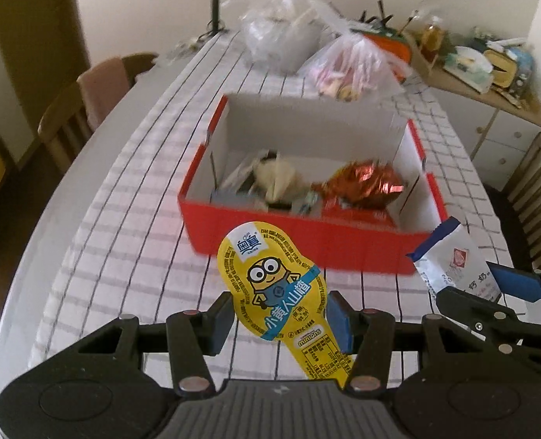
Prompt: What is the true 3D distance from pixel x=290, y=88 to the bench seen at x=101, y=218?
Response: ~46.9 cm

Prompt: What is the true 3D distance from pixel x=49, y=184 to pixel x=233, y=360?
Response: ~180.0 cm

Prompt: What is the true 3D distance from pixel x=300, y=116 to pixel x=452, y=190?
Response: ~29.0 cm

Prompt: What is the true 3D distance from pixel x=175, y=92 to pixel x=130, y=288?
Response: ~45.4 cm

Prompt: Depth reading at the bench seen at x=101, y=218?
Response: ~37.3 cm

